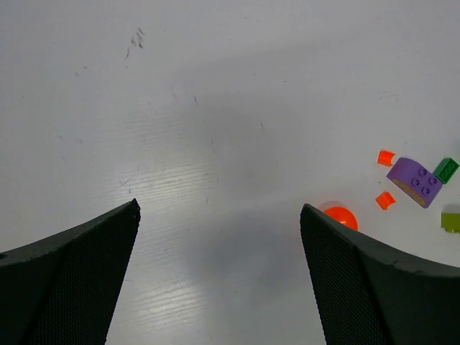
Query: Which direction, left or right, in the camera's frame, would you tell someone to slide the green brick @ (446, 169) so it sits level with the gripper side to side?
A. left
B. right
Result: A. left
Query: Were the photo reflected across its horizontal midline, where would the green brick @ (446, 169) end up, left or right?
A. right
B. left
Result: A. right
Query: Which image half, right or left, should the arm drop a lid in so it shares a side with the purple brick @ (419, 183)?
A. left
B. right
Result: B. right
